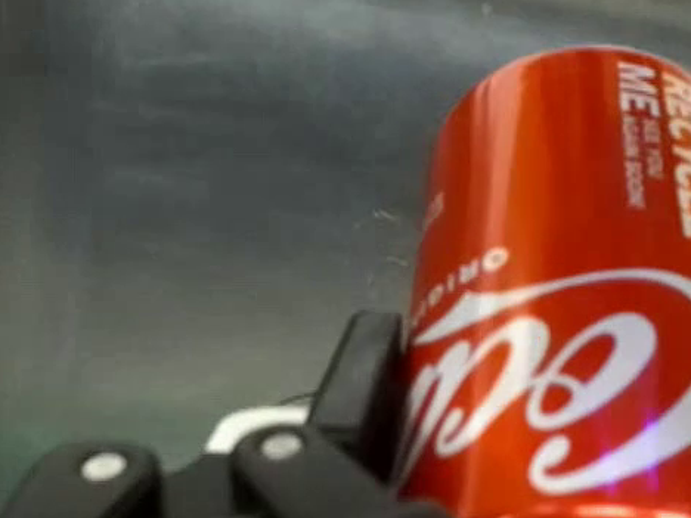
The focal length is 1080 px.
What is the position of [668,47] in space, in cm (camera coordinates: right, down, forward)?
(12.8, -8.4, 42.1)

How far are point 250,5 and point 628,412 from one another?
1.066ft

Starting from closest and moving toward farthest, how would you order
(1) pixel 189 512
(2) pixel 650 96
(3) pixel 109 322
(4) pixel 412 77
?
(1) pixel 189 512 → (2) pixel 650 96 → (4) pixel 412 77 → (3) pixel 109 322

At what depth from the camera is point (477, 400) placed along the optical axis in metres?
0.134

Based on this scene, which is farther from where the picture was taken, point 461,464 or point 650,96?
point 650,96

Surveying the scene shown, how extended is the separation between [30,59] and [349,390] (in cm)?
31.6

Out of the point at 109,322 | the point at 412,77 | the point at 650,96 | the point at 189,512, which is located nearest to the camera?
the point at 189,512

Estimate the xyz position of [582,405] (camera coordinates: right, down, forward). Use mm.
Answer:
(28, 17, 126)

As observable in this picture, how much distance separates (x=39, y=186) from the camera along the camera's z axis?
443mm

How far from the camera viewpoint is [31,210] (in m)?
0.447

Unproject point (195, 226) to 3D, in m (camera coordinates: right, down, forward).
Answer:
(-0.063, -0.014, 0.458)

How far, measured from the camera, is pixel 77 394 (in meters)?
0.486

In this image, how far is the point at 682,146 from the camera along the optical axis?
6.21 inches

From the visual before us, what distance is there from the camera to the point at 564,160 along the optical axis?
0.155m

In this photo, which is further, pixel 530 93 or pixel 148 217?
pixel 148 217

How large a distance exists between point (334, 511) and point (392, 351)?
0.050 meters

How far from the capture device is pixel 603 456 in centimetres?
12.2

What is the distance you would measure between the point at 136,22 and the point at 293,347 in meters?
0.157

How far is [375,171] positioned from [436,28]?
0.065 m

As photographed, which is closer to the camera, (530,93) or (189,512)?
(189,512)

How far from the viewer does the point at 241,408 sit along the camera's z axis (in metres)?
0.496

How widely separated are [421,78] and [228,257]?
0.113m

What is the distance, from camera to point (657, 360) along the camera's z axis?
0.424ft
